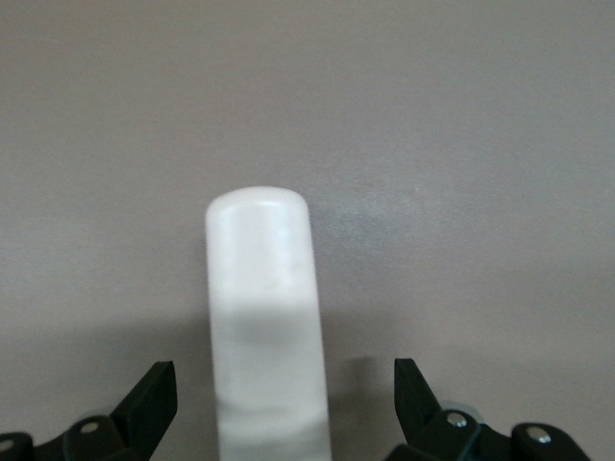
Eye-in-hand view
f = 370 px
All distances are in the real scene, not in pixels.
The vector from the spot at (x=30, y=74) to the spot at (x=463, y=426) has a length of 237 mm.
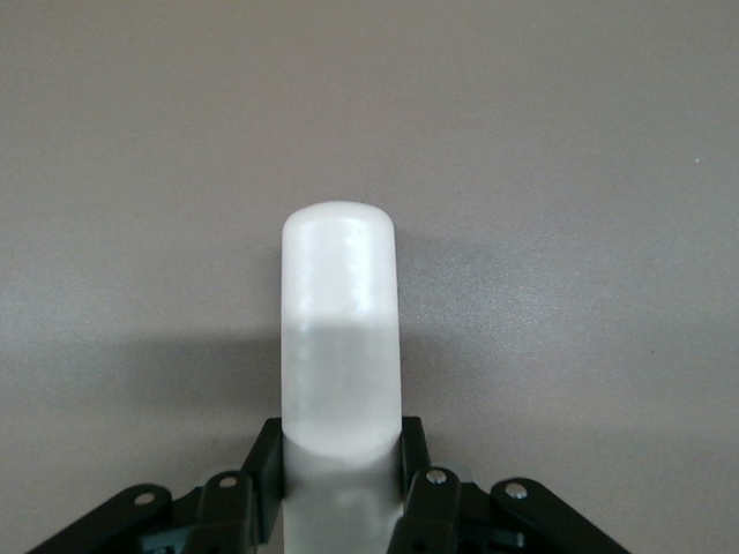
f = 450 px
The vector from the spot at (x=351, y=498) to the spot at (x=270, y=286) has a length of 94 mm.
